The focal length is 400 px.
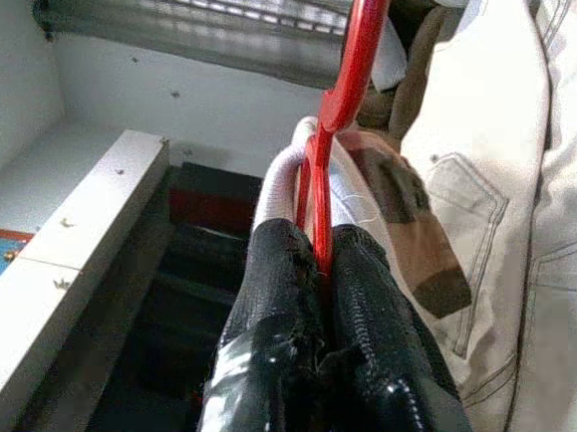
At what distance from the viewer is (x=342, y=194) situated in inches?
4.61

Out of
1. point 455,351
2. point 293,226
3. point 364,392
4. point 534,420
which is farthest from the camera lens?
point 455,351

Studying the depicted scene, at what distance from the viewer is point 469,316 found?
33.1 centimetres

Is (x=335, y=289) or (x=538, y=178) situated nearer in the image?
(x=335, y=289)

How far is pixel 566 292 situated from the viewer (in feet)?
0.84

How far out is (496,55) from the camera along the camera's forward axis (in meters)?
0.39

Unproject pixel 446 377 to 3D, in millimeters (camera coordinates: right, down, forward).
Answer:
(24, 25, 63)

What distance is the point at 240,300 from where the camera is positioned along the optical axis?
7.0cm

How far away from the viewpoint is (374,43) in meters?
0.07

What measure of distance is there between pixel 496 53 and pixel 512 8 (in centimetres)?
4.3

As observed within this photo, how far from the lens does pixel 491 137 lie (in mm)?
362

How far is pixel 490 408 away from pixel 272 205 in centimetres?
26.5

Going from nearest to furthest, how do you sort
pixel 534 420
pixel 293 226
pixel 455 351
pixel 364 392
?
pixel 364 392 → pixel 293 226 → pixel 534 420 → pixel 455 351

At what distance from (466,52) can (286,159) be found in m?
0.44

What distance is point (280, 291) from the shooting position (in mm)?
66

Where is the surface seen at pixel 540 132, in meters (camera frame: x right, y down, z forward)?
(0.200, -0.066, 0.315)

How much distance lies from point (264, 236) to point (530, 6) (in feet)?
1.34

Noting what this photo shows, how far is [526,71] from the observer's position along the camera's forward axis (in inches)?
13.31

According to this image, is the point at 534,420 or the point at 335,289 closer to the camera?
the point at 335,289

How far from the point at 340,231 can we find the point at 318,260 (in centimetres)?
1.2

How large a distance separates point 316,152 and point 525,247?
0.27 metres

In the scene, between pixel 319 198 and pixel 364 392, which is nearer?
pixel 364 392

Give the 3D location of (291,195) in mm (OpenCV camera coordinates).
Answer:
(1, -6, 122)
